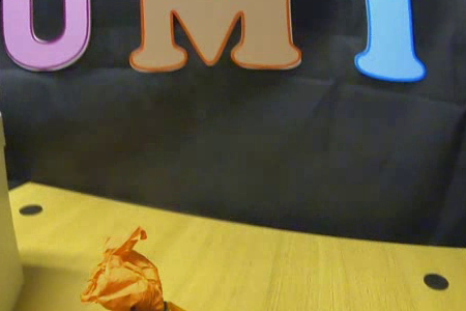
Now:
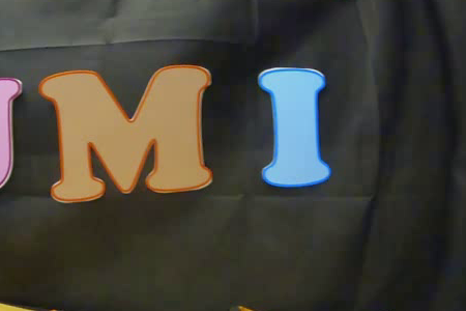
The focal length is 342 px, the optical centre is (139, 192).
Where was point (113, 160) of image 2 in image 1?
[197, 30]
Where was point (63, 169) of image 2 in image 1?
[143, 36]
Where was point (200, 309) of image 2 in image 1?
[278, 205]
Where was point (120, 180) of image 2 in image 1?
[204, 51]
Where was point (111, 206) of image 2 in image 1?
[192, 82]
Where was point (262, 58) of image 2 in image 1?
out of view
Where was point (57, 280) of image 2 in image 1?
[128, 163]
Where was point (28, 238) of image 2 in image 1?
[102, 116]
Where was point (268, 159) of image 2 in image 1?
[361, 46]
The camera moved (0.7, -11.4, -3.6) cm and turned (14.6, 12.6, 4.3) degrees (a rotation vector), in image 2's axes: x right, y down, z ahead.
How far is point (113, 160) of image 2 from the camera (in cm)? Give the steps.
Match in image 1: (197, 30)
Lens distortion: too large to triangulate
Estimated depth: about 72.5 cm
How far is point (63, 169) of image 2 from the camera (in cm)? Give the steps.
Match in image 1: (143, 36)
Lens distortion: too large to triangulate
Estimated depth: about 74.2 cm
